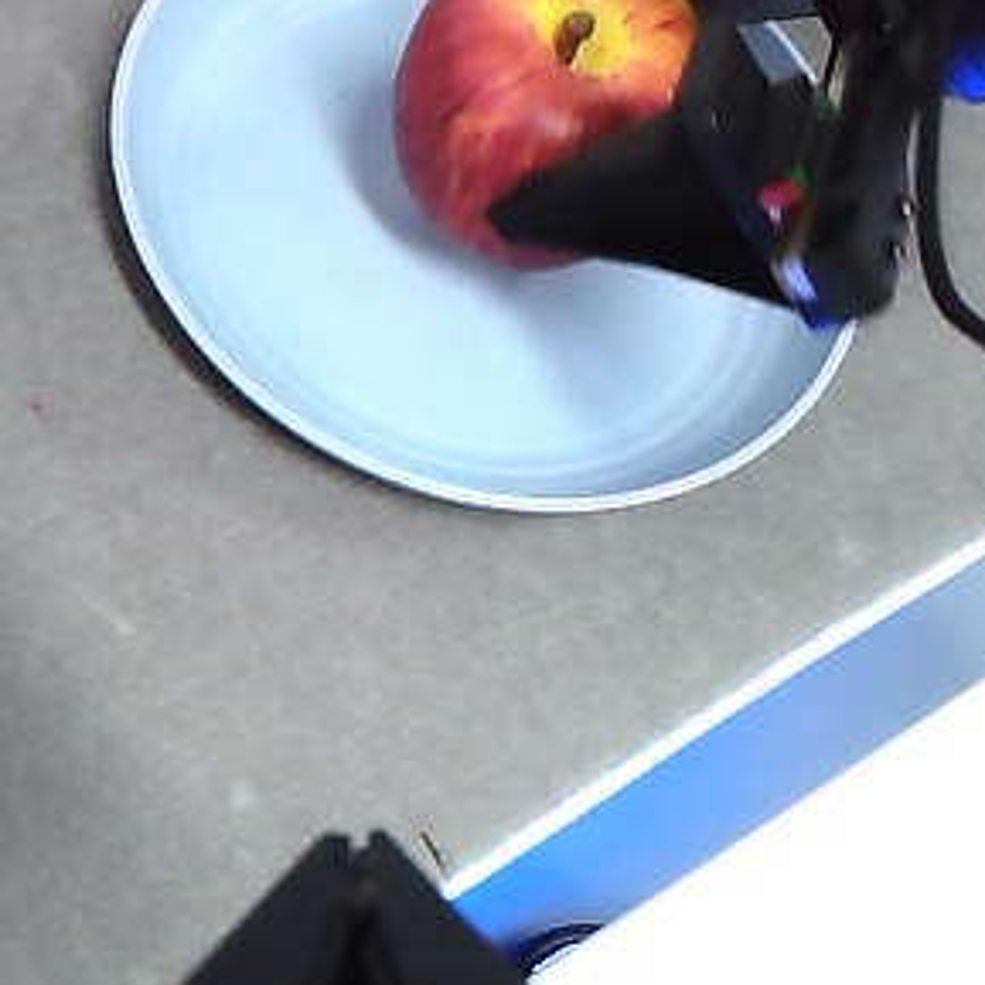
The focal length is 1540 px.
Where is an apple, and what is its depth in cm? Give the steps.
Location: (557, 39)
Edges: (419, 15), (607, 132)
Apparent span = √((607 - 419)² + (132 - 15)²) = 221 px
Actual span ≈ 5.3 cm
Depth = focal length × actual span / apparent span = 1540 × 5.3 / 221 = 36.9 cm
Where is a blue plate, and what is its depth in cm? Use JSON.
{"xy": [594, 383], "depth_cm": 39.5}
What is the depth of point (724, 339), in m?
0.407
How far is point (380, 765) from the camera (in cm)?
34.9
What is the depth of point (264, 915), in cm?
11.3
